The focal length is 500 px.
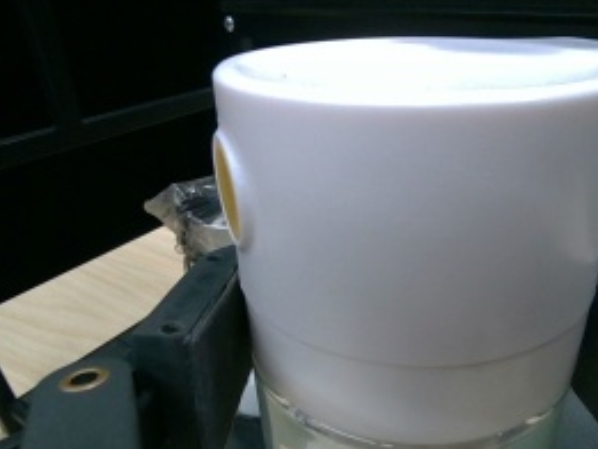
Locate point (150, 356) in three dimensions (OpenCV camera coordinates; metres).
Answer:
(-0.019, 0.017, 0.068)

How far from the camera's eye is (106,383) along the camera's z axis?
0.213 ft

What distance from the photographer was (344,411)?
6.0 centimetres

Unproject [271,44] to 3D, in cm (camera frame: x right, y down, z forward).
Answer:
(-1.5, -10.9, 30.9)

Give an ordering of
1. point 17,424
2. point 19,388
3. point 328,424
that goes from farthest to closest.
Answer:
1. point 19,388
2. point 17,424
3. point 328,424

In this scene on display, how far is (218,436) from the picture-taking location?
7.5cm

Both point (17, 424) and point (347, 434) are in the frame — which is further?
point (17, 424)

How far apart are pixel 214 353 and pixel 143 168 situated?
904 mm

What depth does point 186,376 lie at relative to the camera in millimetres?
68

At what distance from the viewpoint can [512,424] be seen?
59 millimetres

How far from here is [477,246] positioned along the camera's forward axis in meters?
0.05

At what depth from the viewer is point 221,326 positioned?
75 mm

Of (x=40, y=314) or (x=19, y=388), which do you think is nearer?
(x=19, y=388)

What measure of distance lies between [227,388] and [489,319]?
44 millimetres

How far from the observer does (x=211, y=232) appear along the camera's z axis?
0.20m

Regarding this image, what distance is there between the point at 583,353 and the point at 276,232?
2.42 inches

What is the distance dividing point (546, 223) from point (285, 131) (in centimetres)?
2.7

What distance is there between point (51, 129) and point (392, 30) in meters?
0.17

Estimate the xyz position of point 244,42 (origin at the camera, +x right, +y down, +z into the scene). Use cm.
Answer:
(-3.3, -11.3, 31.9)

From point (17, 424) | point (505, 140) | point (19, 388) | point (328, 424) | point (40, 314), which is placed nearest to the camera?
point (505, 140)

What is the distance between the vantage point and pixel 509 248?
47mm

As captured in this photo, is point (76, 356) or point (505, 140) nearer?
point (505, 140)
